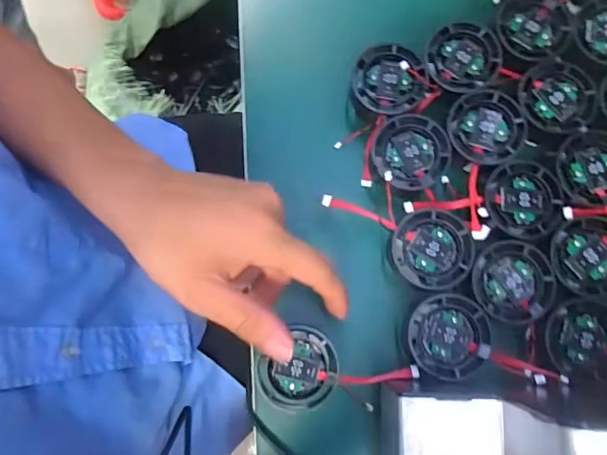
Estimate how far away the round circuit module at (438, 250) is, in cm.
31.4
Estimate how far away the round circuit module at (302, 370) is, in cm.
29.9
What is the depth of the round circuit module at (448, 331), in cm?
30.3
